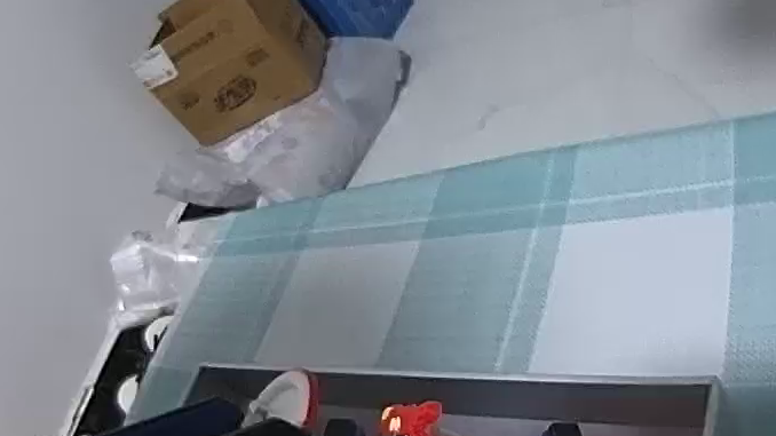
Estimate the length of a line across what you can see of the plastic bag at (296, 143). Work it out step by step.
True size: about 42.9 cm
Endpoints: (215, 206), (406, 60)
Size in the image = sqrt((406 - 215)^2 + (206 - 60)^2) = 240 px
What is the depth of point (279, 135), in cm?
111.5
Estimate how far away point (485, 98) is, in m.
1.128
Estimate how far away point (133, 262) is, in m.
1.079
